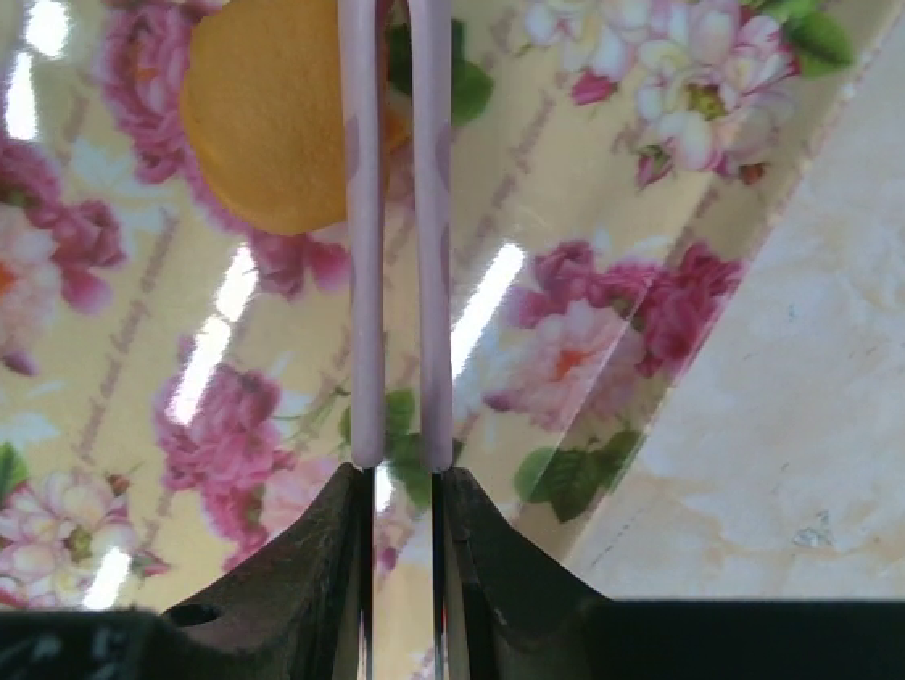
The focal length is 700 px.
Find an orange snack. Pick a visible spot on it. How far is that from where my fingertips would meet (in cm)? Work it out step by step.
Where the fingertips would meet: at (410, 477), depth ≈ 14.9 cm
Orange snack: at (264, 79), depth ≈ 10.9 cm
Forward = object depth - fingertip depth = 10.9 - 14.9 = -4.0 cm
Right of the fingertips ≈ -2.2 cm
Down from the fingertips ≈ -6.8 cm
Total distance = √(forward² + right² + down²) = √((-4.0)² + (-2.2)² + (-6.8)²) = 8.2 cm
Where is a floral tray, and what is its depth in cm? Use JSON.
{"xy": [42, 340], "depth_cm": 14.9}
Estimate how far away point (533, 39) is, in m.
0.137
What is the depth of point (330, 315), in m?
0.152
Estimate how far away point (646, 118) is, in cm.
14.4
